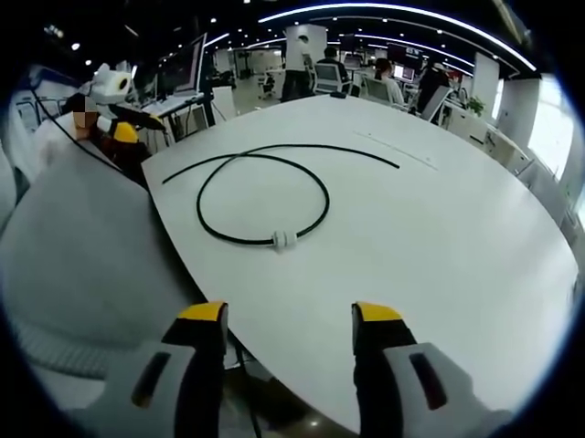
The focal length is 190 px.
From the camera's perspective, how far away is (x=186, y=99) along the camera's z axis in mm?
490

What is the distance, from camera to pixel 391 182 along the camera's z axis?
13.99 inches

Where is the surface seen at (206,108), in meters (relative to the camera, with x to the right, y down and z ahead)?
(-0.359, -0.465, 0.648)

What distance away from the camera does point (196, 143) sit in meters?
0.543

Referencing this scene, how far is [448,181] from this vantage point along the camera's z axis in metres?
0.366

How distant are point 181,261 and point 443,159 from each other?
72.4 centimetres

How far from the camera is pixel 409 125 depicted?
0.640 metres

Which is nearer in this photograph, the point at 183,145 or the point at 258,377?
the point at 258,377

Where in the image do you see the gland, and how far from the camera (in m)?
(282, 240), 0.259 m

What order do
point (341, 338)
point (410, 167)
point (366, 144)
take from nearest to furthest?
point (341, 338) < point (410, 167) < point (366, 144)

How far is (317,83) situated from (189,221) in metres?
2.996

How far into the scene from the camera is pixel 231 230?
28.6cm

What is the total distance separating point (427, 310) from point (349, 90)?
317.7 centimetres

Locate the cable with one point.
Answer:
(326, 195)

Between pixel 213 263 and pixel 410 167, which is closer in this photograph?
pixel 213 263

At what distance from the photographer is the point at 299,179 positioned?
0.369 meters

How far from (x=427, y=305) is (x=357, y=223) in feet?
0.536

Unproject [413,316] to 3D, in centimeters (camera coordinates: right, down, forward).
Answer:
(14.8, 11.8, 17.9)

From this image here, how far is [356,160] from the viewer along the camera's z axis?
419 mm
